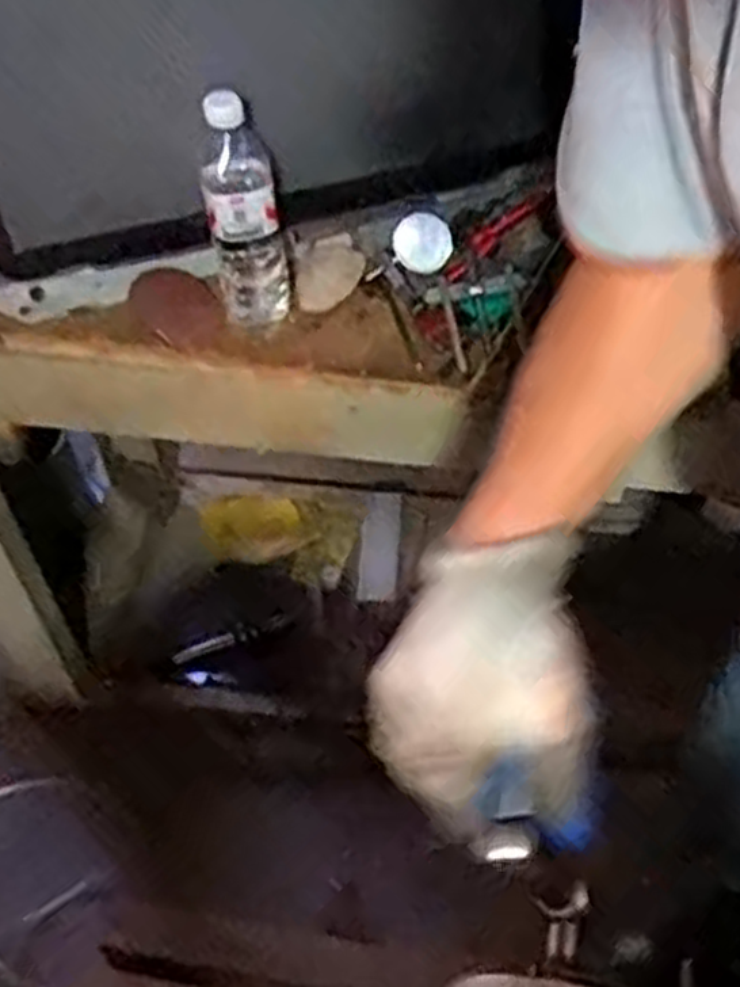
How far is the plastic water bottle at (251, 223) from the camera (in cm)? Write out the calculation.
Edge pixels: (222, 86), (263, 330)
Real size ≈ 22.8 cm
Size in pixels = sqrt((263 - 222)^2 + (330 - 86)^2) = 247 px
Focal length ≈ 1050 px
Distance from the camera = focal length * real size / size in pixels = 1050 * 22.8 / 247 = 96.9 cm
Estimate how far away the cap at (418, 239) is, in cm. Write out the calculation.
Edge pixels: (422, 211), (422, 275)
Real size ≈ 6.4 cm
Size in pixels = 275 - 211 = 64 px
Distance from the camera = focal length * real size / size in pixels = 1050 * 6.4 / 64 = 105.0 cm
